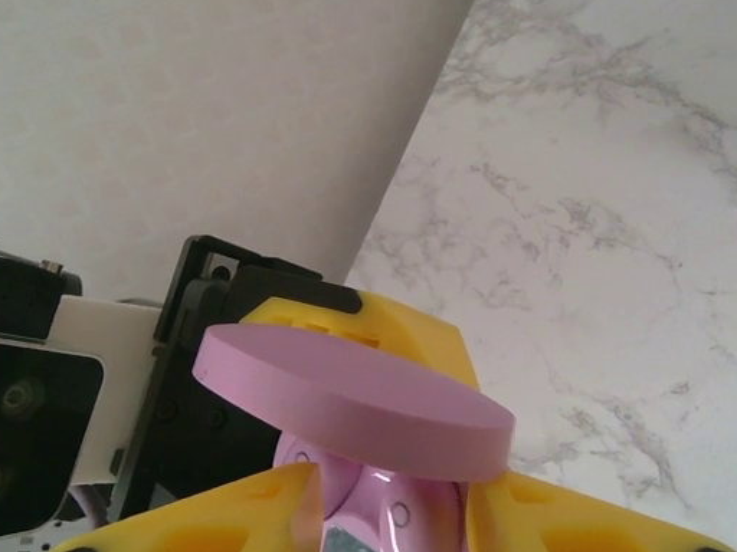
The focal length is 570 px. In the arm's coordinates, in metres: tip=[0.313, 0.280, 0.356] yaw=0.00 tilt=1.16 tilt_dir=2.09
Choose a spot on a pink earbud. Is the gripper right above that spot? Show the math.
Pink earbud: pixel (421, 531)
Where the gripper would land: (438, 493)
Error right in the picture ≈ -0.004 m
Error up in the picture ≈ -0.006 m
Picture right, in the arm's axes = (cos(yaw), sin(yaw)) = (cos(0.00), sin(0.00)) = (1.000, 0.000)
Picture up, in the arm's axes = (-sin(yaw), cos(yaw)) = (0.000, 1.000)
Move = error right * picture right + error up * picture up = -0.004 * (1.000, 0.000) + (-0.006) * (0.000, 1.000) = (-0.004, -0.006) m
Goal = tip + move = (0.313, 0.280) + (-0.004, -0.006) = (0.309, 0.274) m
Length of the move = sqrt((-0.004)^2 + (-0.006)^2) = 0.007 m
Lined up (within 0.02 m)? 0.007 < 0.02, so yes
